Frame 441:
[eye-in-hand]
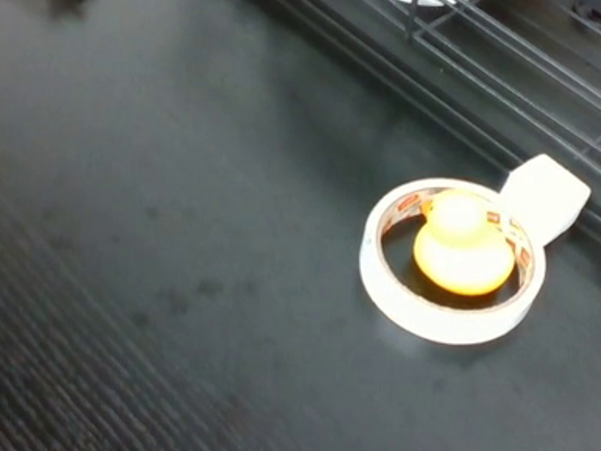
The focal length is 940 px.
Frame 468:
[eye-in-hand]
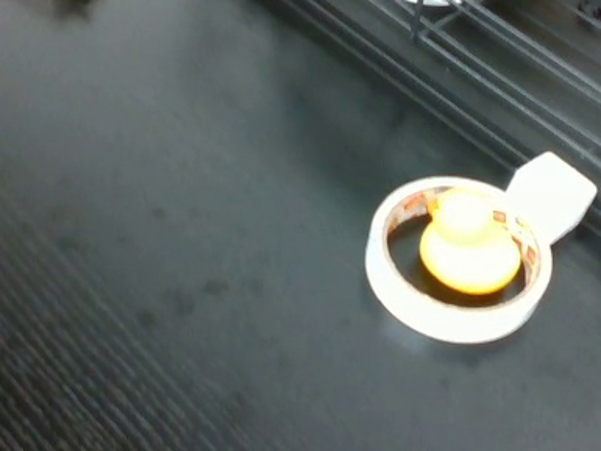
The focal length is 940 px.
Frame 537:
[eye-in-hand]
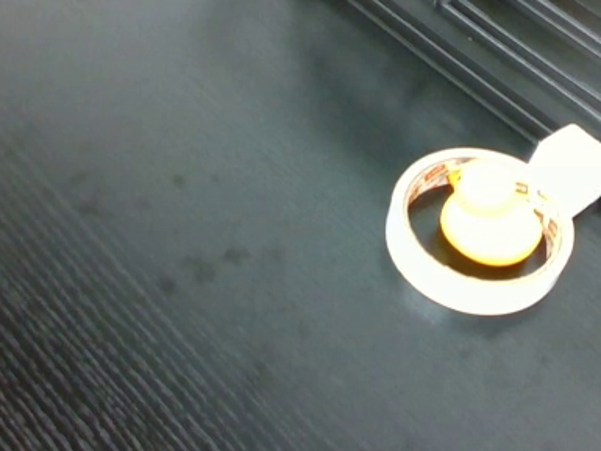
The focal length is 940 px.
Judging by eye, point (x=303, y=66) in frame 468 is 57.8 cm from the camera.
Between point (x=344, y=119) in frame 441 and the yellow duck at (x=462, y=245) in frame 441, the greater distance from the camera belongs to point (x=344, y=119) in frame 441.
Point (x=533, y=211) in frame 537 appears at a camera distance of 47.7 cm.
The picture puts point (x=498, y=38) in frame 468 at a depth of 60.0 cm.
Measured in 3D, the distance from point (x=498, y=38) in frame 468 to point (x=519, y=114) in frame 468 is 6.7 cm.
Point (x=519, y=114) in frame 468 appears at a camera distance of 56.0 cm.
